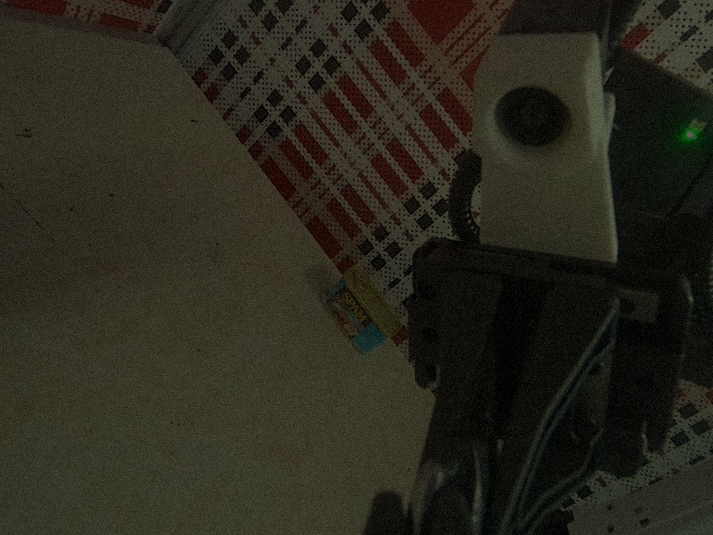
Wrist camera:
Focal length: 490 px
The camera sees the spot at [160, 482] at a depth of 14.9 inches.
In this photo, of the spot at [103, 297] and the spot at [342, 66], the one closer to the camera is the spot at [103, 297].
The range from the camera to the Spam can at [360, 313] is 24.9 inches.
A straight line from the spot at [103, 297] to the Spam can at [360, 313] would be 11.6 inches long.
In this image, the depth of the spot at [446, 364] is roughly 5.8 inches.
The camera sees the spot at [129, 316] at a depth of 17.2 inches.
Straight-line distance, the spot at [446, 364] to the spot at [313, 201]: 26.1 inches.
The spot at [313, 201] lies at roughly 31.2 inches from the camera.
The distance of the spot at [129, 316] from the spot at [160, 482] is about 5.1 inches.
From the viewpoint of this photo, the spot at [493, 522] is 4.6 inches away.
